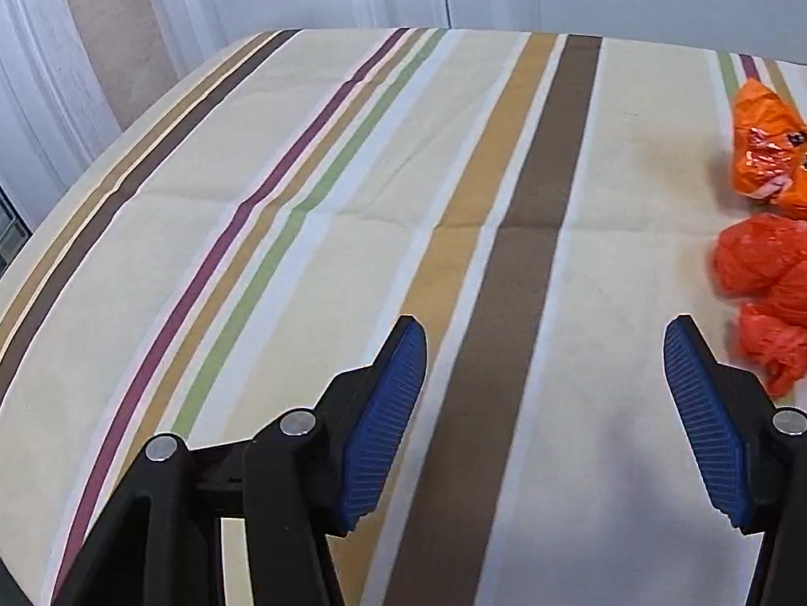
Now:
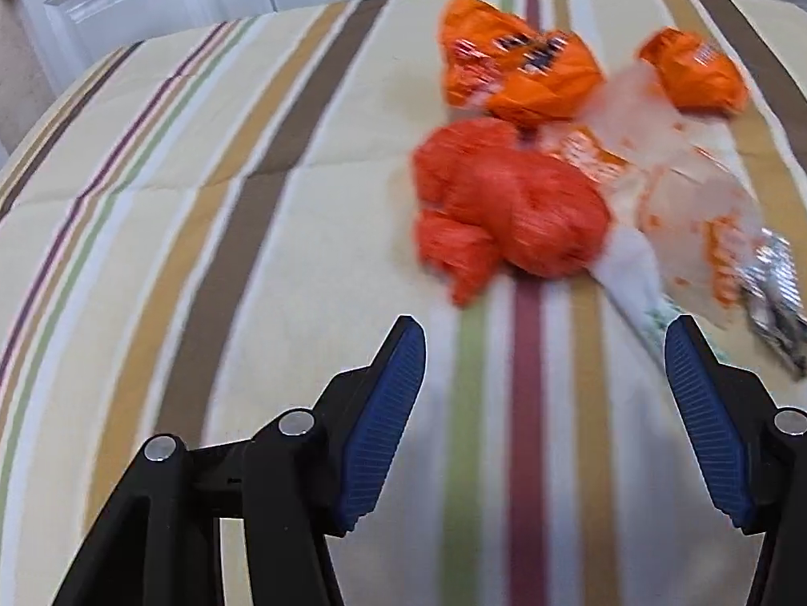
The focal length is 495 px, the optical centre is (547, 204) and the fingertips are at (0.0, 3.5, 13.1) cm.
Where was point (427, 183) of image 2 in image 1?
[736, 274]
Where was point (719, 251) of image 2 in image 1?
out of view
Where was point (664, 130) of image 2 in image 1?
out of view
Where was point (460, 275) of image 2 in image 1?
[790, 373]
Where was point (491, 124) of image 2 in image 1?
out of view
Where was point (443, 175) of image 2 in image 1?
[766, 272]
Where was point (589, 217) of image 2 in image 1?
out of view
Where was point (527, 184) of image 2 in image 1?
out of view
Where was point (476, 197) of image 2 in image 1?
out of view
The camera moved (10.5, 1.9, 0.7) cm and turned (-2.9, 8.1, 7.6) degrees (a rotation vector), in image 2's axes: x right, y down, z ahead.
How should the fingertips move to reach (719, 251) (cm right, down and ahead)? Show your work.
Match in image 1: out of view, so can't triangulate
Depth by eye ≈ 15.3 cm
Right of the camera ≈ 5.6 cm
Down from the camera ≈ 1.5 cm
Offset = (right, down, depth) - fingertips = (5.6, 1.5, 15.3) - (0.0, 3.5, 13.1) = (5.6, -2.0, 2.2) cm
Would the fingertips close on that exact spot? no
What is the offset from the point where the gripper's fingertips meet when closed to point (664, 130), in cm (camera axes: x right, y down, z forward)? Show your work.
Match in image 1: out of view, so can't triangulate
Depth by eye ≈ 20.8 cm
Right of the camera ≈ 5.1 cm
Down from the camera ≈ -3.2 cm
Offset = (right, down, depth) - fingertips = (5.1, -3.2, 20.8) - (0.0, 3.5, 13.1) = (5.1, -6.7, 7.7) cm
Would the fingertips close on that exact spot? no
